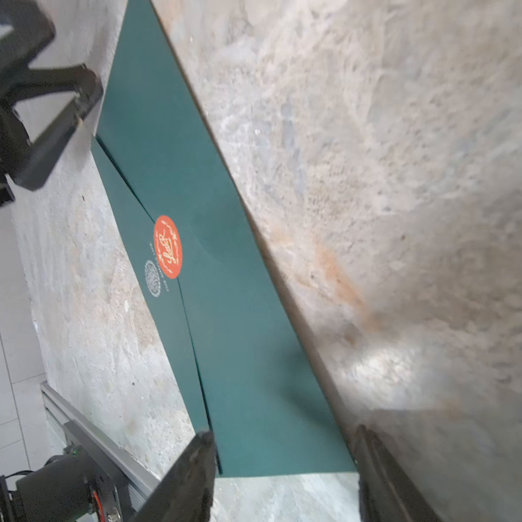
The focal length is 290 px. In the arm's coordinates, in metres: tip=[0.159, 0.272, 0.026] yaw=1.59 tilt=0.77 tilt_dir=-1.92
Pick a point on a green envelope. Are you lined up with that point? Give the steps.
Green envelope: pixel (250, 390)
Where the gripper would land if lowered straight down: (313, 418)
Gap right in the image ≈ -0.035 m
Gap up in the image ≈ -0.003 m
Image right, in the arm's axes = (cos(yaw), sin(yaw)) = (cos(1.59), sin(1.59)) = (-0.019, 1.000)
Image up, in the arm's axes = (-sin(yaw), cos(yaw)) = (-1.000, -0.019)
Move = gap right * image right + gap up * image up = -0.035 * (-0.019, 1.000) + (-0.003) * (-1.000, -0.019) = (0.004, -0.035) m
New position = tip + move = (0.159, 0.272) + (0.004, -0.035) = (0.163, 0.237) m
Length of the move = sqrt(0.004^2 + (-0.035)^2) = 0.035 m
Lined up (within 0.02 m)? 0.035 >= 0.02, so no
